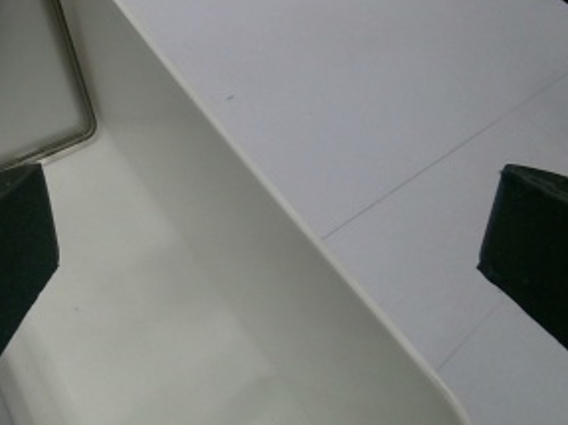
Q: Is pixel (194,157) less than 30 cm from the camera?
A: Yes
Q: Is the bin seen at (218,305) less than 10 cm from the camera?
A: No
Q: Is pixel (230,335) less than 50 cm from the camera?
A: Yes
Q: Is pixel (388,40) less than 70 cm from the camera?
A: Yes
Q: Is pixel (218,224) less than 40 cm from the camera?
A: Yes
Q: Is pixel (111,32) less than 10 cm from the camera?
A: No
